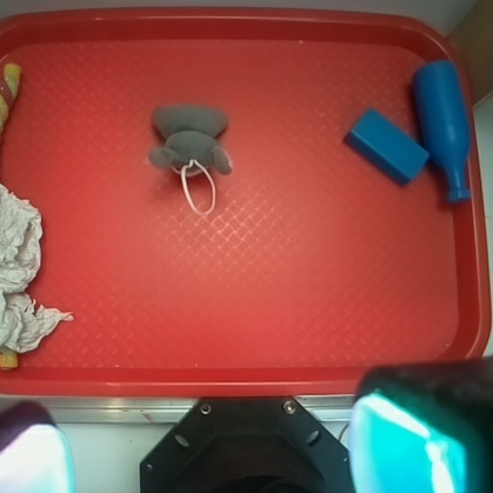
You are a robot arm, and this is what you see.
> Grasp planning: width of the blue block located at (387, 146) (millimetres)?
35 mm
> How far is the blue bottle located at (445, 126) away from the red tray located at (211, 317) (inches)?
9.4 in
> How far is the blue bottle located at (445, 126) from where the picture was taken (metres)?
0.295 m
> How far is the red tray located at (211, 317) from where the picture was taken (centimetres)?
30.7 cm
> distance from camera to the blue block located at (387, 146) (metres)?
0.306 m
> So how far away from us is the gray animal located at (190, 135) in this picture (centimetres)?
29.2 cm
